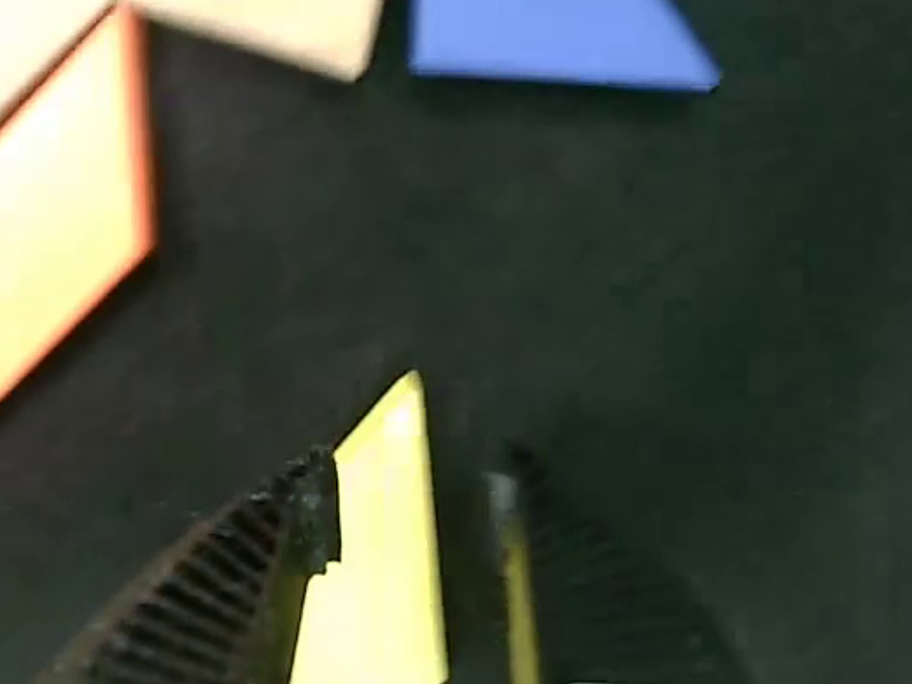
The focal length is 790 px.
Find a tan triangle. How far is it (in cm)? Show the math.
Pixel: (280, 2)
Edge pixels: (154, 20), (378, 20)
Apparent span = 378 − 154 = 224 px
Physical span ≈ 3.3 cm
Distance from the camera = focal length × physical span / apparent span = 790 × 3.3 / 224 = 11.6 cm
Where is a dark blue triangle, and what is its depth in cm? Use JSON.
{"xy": [552, 20], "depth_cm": 12.3}
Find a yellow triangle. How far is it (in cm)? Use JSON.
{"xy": [378, 564], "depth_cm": 15.8}
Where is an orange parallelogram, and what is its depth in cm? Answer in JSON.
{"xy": [18, 282], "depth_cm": 12.3}
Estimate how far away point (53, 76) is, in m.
0.116
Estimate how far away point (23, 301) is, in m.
0.124
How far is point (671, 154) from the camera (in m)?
0.144
